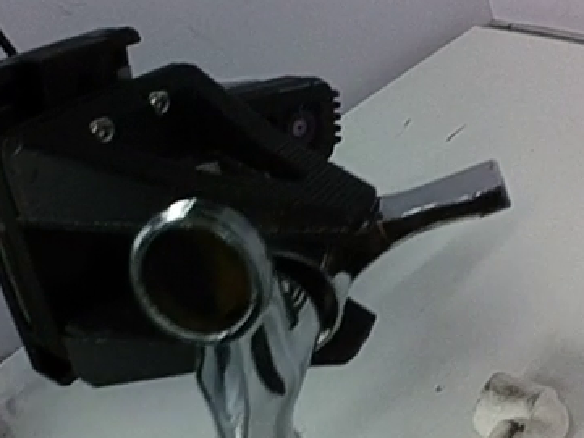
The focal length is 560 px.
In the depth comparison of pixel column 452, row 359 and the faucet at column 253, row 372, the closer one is the faucet at column 253, row 372.
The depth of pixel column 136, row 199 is 11.4 centimetres.
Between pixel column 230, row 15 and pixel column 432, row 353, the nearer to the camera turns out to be pixel column 432, row 353.
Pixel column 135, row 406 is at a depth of 39.4 centimetres.
